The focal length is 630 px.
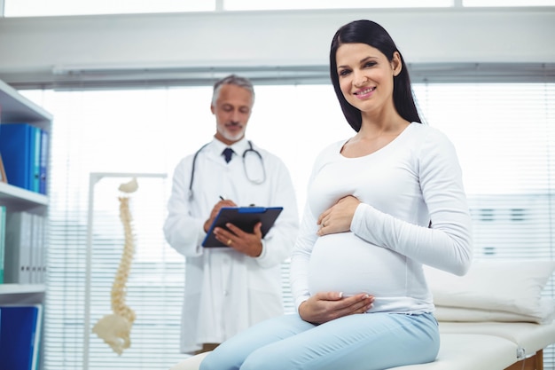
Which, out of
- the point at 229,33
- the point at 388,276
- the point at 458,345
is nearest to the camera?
the point at 388,276

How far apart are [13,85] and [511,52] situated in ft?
9.95

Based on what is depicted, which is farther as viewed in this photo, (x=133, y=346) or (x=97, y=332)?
(x=133, y=346)

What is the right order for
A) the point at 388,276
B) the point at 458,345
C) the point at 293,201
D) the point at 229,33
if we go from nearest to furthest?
the point at 388,276 → the point at 458,345 → the point at 293,201 → the point at 229,33

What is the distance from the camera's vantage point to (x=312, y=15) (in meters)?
3.68

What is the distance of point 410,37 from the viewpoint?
3.66m

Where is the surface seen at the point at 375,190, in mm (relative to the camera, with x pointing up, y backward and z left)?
(-11, -1356, -209)

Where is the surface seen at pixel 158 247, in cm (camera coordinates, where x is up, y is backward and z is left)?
(-38, -387, 73)

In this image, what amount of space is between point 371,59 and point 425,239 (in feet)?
1.50

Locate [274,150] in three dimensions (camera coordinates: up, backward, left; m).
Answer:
(0.21, -3.82, 0.02)

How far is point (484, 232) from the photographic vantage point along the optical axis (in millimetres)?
3752

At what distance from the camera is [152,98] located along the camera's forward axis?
3926mm

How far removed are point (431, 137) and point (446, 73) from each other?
2.56 m

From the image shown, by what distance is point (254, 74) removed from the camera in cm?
384

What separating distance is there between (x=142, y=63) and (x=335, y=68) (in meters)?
2.38

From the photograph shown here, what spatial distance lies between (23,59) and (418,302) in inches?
128

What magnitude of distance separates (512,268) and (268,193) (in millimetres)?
1052

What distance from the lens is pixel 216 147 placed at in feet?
9.45

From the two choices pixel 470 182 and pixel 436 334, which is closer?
pixel 436 334

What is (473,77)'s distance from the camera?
3.80 meters

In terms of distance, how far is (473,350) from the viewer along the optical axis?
5.06 ft

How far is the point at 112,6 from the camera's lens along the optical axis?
3.77m
